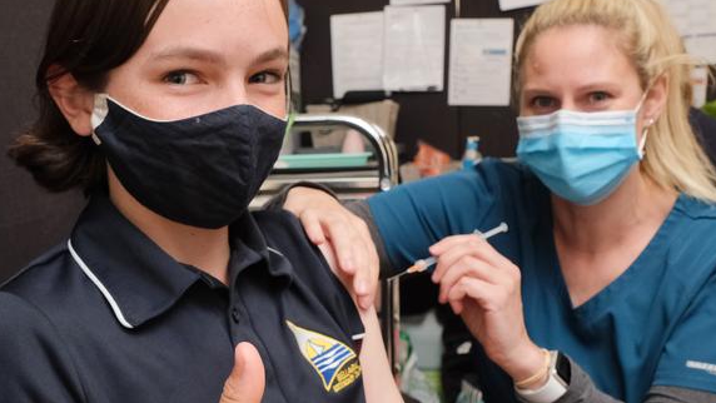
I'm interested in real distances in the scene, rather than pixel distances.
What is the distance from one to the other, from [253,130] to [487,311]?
1.73 ft

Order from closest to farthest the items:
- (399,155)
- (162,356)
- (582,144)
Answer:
(162,356) → (582,144) → (399,155)

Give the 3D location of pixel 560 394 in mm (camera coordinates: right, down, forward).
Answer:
(332, 317, 1056)

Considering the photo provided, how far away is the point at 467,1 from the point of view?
2.82 meters

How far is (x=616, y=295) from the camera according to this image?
4.06 ft

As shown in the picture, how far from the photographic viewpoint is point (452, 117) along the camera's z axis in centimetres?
288

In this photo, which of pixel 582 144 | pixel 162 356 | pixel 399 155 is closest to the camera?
pixel 162 356

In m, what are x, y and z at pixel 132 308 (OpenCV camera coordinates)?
(-0.25, 0.12, 0.70)

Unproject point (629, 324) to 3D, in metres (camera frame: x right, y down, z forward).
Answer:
(0.51, 0.23, 1.22)

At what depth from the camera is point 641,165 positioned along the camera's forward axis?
1.41 metres

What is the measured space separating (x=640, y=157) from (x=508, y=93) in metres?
1.57

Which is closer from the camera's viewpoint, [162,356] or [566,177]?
[162,356]

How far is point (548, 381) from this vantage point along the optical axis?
1058 millimetres

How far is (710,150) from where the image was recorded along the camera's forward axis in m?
1.73

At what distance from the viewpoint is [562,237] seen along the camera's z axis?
1.39 meters

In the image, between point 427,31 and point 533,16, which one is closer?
point 533,16

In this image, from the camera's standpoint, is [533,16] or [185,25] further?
[533,16]

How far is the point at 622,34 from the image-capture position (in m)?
1.25

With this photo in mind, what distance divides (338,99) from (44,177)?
208 centimetres

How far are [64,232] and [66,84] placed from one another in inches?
44.1

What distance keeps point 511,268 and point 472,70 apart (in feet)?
6.31

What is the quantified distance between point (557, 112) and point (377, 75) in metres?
1.73

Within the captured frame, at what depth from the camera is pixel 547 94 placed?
4.24 ft
